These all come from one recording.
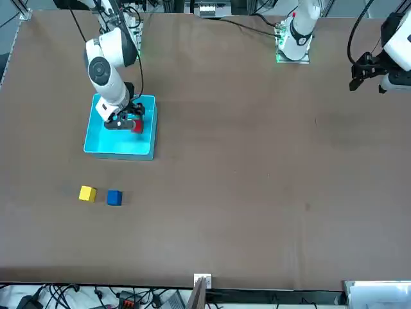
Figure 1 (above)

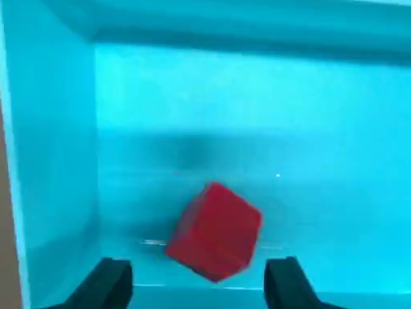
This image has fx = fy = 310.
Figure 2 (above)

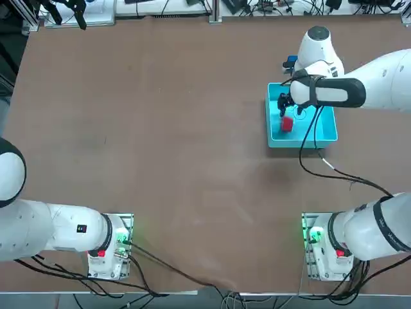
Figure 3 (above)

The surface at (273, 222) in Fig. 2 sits 27 cm from the camera.
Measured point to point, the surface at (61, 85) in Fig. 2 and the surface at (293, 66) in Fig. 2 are 16 cm apart.
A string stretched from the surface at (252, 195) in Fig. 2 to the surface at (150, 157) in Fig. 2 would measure 9 cm.
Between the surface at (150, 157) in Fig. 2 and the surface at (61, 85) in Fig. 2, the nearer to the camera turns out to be the surface at (61, 85) in Fig. 2.
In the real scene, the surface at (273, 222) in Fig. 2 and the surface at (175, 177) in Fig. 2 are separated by 9 cm, point to point.
